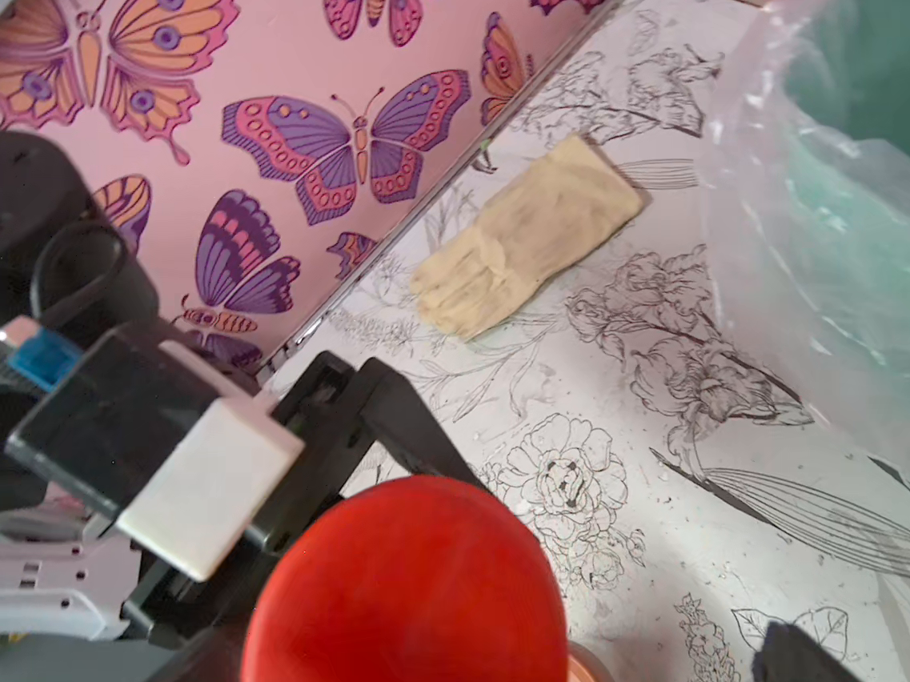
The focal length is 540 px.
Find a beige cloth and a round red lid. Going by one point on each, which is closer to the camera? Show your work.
Beige cloth: pixel (568, 201), depth ≈ 55.7 cm
Round red lid: pixel (403, 668), depth ≈ 10.3 cm
Compare the depths: 10.3 < 55.7
Closer to the camera: round red lid
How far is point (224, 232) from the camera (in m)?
0.63
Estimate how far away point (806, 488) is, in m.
0.37
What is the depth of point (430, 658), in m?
0.10
